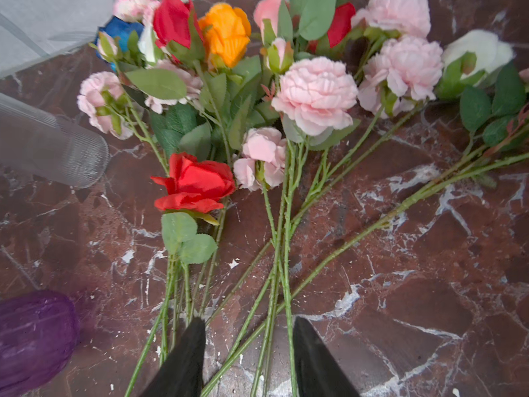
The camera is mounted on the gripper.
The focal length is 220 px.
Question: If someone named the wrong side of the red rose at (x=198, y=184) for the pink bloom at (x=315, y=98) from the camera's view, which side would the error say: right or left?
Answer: left

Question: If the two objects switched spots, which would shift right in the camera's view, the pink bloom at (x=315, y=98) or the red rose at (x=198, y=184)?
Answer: the red rose

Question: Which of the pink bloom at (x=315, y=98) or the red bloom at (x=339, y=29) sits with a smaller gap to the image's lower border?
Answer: the pink bloom

